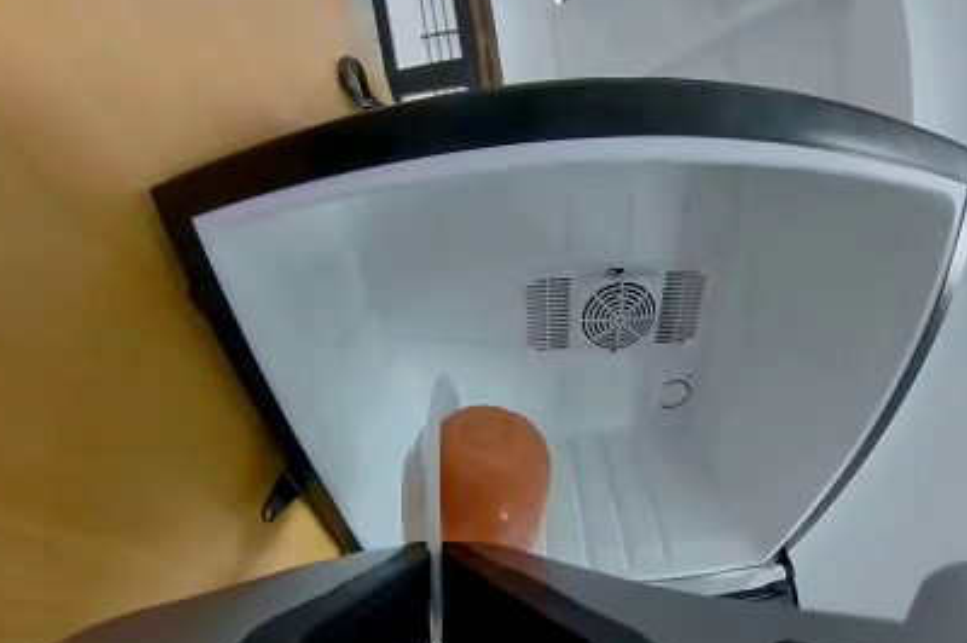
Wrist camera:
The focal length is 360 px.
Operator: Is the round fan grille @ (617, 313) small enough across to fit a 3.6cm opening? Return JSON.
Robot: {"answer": false}
